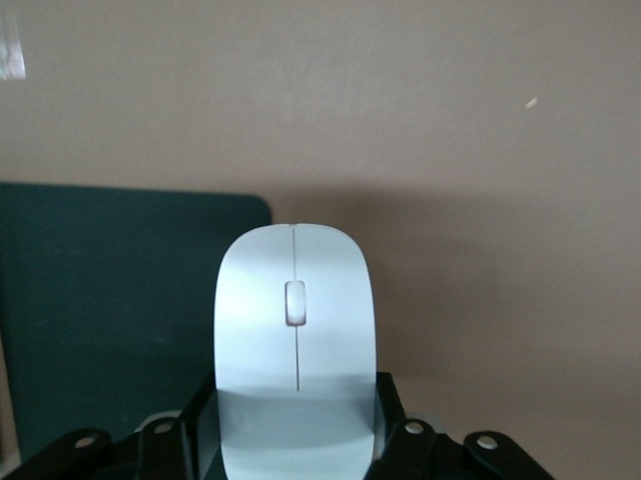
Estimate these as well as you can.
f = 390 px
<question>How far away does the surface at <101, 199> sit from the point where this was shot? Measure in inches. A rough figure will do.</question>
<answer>~8 inches</answer>
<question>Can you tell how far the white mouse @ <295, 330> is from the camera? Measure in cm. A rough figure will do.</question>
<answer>~14 centimetres</answer>
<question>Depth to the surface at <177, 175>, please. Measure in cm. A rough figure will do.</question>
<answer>~20 centimetres</answer>
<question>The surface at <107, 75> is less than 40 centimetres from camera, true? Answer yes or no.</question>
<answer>Yes</answer>
